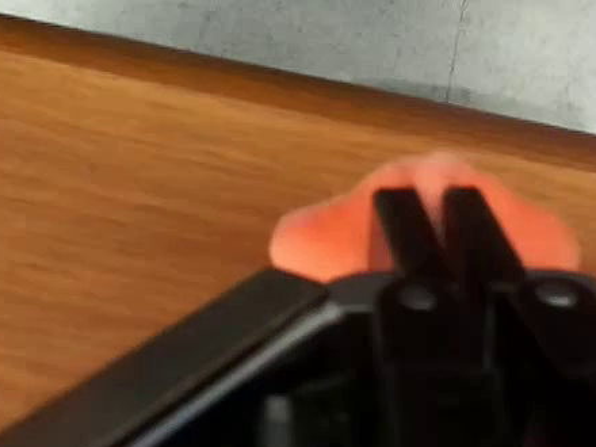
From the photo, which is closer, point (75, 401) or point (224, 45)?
point (75, 401)

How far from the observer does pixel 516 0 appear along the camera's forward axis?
3.137ft

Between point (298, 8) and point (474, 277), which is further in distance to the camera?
point (298, 8)

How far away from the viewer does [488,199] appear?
0.18 metres

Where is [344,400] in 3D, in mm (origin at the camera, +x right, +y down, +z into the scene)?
(6, 22, 125)

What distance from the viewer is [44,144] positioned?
0.24 m

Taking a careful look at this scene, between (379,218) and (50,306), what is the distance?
12.1cm

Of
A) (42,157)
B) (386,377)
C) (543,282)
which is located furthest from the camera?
(42,157)

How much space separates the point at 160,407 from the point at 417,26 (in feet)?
2.93

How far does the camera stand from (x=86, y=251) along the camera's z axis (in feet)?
0.82

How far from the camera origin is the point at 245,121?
241 mm

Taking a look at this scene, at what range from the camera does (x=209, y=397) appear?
0.353 feet

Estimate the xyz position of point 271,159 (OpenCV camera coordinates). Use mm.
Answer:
(-7, -16, 243)

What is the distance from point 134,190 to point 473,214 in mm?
112

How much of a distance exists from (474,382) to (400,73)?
889 millimetres

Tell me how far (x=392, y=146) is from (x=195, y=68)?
5.2cm

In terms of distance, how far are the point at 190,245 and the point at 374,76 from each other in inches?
29.50

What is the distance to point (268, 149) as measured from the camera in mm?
243

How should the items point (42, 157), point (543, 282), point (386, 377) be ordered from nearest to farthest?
1. point (386, 377)
2. point (543, 282)
3. point (42, 157)

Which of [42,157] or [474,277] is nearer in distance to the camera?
[474,277]

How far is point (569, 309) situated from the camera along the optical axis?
12.8 centimetres

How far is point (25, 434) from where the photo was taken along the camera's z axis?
0.335 ft

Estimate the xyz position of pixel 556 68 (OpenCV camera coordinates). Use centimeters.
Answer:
(25.1, -15.2, 96.7)
